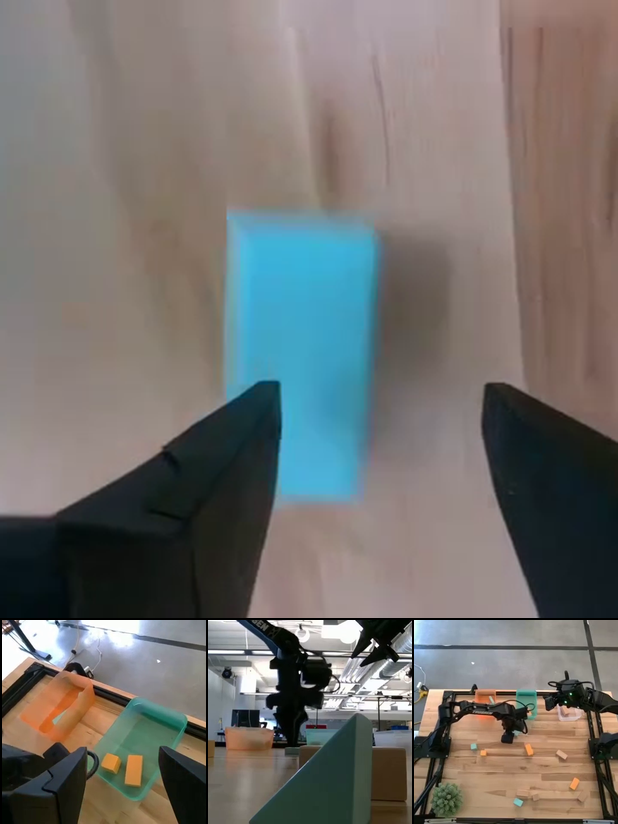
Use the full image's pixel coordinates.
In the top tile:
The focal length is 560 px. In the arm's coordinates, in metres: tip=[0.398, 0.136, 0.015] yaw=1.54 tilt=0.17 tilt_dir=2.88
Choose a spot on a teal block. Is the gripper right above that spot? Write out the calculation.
Teal block: at (299, 375)
Spot straight below the gripper: (377, 371)
Gap right in the picture ≈ -0.018 m
Gap up in the picture ≈ 0.004 m
Picture right, in the arm's axes = (cos(yaw), sin(yaw)) = (cos(1.54), sin(1.54)) = (0.031, 1.000)
Picture up, in the arm's axes = (-sin(yaw), cos(yaw)) = (-1.000, 0.031)
Move = gap right × picture right + gap up × picture up = -0.018 × (0.031, 1.000) + 0.004 × (-1.000, 0.031) = (-0.005, -0.018) m
New position = tip + move = (0.398, 0.136) + (-0.005, -0.018) = (0.393, 0.118) m
Distance to move = √((-0.005)² + (-0.018)²) = 0.019 m
Lined up (within 0.02 m)? 0.019 < 0.02, so yes
